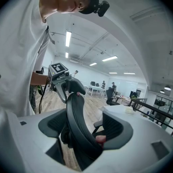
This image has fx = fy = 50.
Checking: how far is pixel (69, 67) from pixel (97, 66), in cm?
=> 309.8 cm.
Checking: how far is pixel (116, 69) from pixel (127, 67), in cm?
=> 140.8 cm.
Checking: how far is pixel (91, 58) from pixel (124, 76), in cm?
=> 399.7 cm.
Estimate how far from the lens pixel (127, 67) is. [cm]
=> 420.3 cm.
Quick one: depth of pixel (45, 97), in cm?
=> 177.8 cm.
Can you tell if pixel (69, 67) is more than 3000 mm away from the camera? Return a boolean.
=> True
